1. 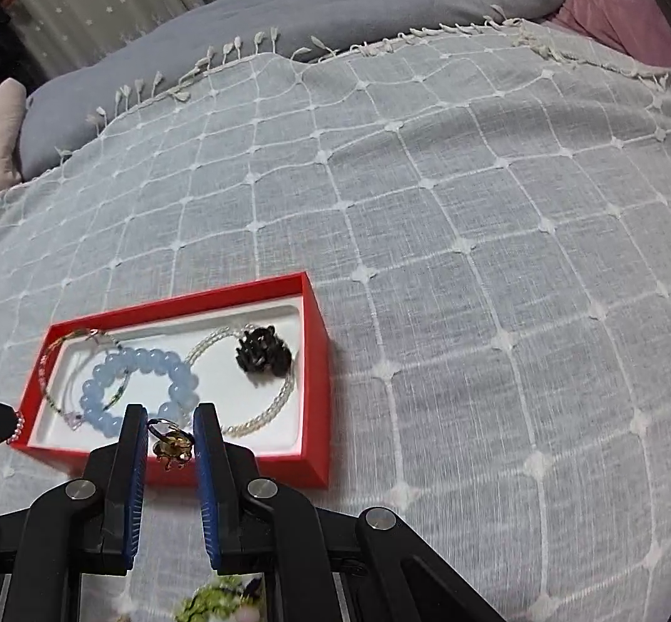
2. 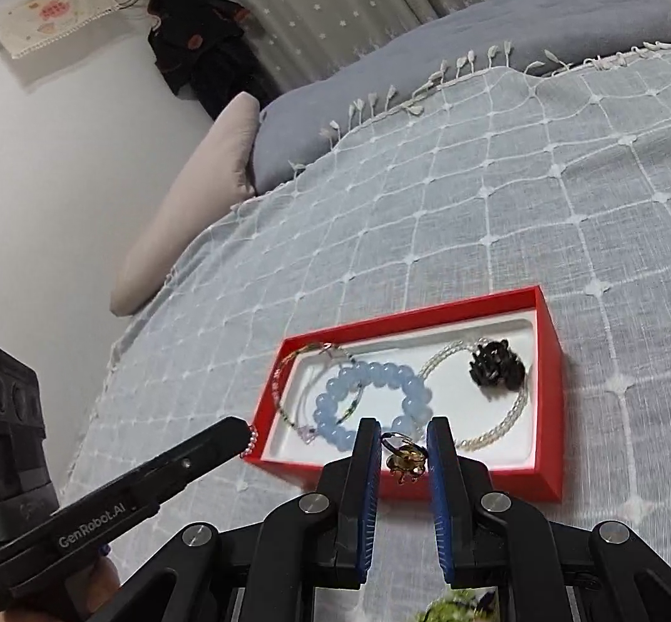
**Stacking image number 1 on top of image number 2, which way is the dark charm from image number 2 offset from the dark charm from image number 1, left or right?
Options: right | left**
right

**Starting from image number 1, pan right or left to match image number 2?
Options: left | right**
left

